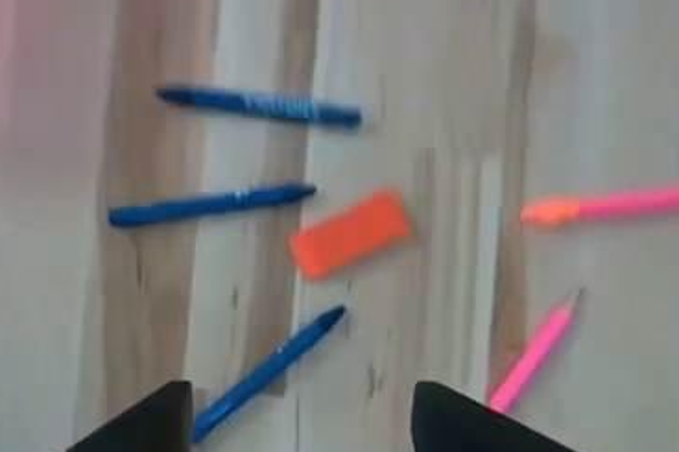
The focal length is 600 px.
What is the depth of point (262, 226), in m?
0.260
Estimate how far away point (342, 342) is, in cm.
26.0
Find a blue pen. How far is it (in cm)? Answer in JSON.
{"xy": [268, 371], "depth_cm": 25.6}
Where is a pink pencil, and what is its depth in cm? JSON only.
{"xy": [524, 375], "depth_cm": 26.3}
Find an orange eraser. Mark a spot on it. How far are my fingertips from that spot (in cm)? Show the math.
Where the fingertips would meet: at (314, 413), depth ~ 11.0 cm
Orange eraser: at (351, 233), depth ~ 26.0 cm
Ahead = object depth - fingertip depth = 26.0 - 11.0 = 15.0 cm
Right of the fingertips ~ 3.0 cm
Down from the fingertips ~ -5.2 cm
Straight-line distance = sqrt(ahead**2 + right**2 + down**2) = sqrt(15.0**2 + 3.0**2 + (-5.2)**2) = 16.2 cm
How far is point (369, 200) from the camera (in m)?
0.261
